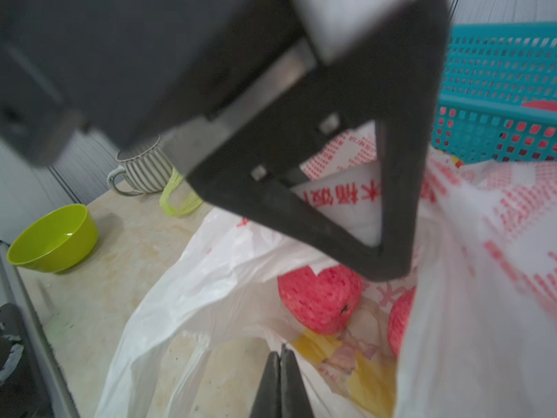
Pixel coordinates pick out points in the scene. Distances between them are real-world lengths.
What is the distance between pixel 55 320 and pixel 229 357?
9.72 inches

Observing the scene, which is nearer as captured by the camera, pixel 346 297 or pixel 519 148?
pixel 346 297

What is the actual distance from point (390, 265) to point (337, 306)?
0.292 ft

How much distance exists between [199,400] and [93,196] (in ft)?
1.565

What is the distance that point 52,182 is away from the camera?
1.513 ft

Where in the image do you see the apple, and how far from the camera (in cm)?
(318, 299), 15.9 cm

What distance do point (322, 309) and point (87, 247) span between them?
14.73 inches

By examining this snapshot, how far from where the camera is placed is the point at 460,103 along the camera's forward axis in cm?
24.9

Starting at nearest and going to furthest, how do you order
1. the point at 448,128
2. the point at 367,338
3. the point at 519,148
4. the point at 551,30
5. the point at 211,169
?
the point at 211,169
the point at 367,338
the point at 519,148
the point at 448,128
the point at 551,30

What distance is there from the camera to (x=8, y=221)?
16.75 inches

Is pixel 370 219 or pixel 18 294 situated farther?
pixel 18 294

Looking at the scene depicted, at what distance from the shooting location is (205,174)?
62mm

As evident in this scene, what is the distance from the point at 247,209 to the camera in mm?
70

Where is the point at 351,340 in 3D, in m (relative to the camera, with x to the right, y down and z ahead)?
(0.063, 0.106, 0.196)

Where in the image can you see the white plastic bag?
(532, 254)

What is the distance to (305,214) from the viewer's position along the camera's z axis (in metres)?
0.074

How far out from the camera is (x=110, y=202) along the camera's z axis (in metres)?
0.455

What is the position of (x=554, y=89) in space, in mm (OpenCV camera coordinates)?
(411, -166, 349)

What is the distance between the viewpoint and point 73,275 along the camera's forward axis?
0.342 meters
